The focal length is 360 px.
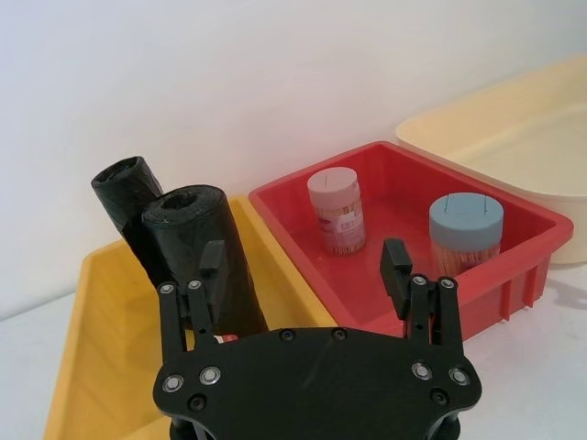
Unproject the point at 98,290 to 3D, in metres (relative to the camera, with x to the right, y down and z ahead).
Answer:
(-0.196, 0.069, 0.362)

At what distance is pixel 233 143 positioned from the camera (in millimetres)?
430

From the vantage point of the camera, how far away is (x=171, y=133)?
396 mm

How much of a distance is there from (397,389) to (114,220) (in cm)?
24.9

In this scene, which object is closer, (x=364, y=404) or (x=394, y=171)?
(x=364, y=404)

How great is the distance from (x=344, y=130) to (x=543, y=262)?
0.294m

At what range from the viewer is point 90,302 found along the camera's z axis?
0.331 m

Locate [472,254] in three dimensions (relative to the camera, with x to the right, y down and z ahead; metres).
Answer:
(0.140, 0.026, 0.278)

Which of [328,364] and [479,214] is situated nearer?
[328,364]

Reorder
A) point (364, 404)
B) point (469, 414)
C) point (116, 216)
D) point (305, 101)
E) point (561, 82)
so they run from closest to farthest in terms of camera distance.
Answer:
point (364, 404), point (469, 414), point (116, 216), point (305, 101), point (561, 82)

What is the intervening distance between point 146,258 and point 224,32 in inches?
10.05

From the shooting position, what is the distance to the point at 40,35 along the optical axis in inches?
12.62

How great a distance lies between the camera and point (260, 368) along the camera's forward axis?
10.5 cm

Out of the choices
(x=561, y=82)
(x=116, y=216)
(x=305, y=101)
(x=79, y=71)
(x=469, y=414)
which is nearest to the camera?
(x=469, y=414)

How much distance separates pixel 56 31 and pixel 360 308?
0.376 metres

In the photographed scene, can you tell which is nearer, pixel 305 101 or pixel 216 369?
pixel 216 369

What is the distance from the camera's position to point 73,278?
0.431 meters

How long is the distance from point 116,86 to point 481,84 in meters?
0.523

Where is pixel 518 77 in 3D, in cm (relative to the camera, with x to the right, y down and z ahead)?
(34.9, -22.2, 55.1)

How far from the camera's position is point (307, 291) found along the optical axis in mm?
259

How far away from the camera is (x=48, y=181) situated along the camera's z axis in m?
0.367

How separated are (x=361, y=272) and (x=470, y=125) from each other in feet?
1.001

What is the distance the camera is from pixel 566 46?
603 mm
